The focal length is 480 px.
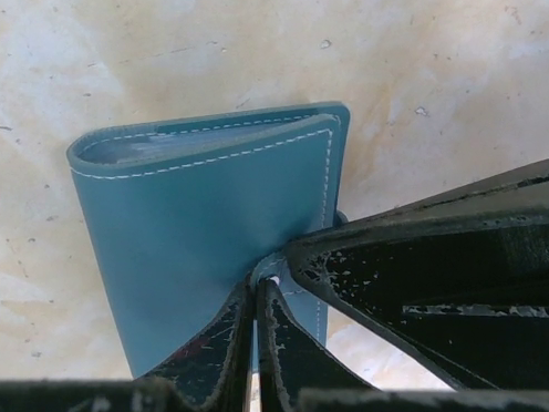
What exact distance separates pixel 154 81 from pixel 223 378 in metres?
0.078

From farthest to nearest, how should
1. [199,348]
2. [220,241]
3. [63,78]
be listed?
[220,241] > [63,78] > [199,348]

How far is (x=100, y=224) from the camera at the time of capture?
12.9 cm

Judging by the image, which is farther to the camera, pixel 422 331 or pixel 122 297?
pixel 122 297

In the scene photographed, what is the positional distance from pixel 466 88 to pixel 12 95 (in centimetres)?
13.3

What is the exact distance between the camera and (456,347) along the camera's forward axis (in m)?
0.120

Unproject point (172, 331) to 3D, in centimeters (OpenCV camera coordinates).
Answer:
(-3.4, 4.1, 15.6)

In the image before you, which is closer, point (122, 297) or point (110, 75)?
point (110, 75)

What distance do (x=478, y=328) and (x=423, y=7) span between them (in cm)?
8.7

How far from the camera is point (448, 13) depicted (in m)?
0.138

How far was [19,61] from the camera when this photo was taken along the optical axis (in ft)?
0.353

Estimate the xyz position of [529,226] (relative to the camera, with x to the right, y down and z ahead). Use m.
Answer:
(0.053, 0.004, 0.099)

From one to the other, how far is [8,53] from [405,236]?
10.1 cm

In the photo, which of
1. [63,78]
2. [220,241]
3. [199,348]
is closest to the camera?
[199,348]

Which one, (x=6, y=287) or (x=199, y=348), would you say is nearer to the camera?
(x=199, y=348)

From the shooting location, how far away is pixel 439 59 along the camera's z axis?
0.147m

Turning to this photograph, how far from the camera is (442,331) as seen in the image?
4.78 inches

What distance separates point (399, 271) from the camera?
0.404 ft

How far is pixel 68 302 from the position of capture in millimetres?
157

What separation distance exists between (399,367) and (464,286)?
0.567 feet

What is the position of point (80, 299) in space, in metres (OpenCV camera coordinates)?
(-0.065, 0.031, 0.158)

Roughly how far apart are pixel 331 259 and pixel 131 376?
106 millimetres

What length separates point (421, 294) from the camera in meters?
0.122
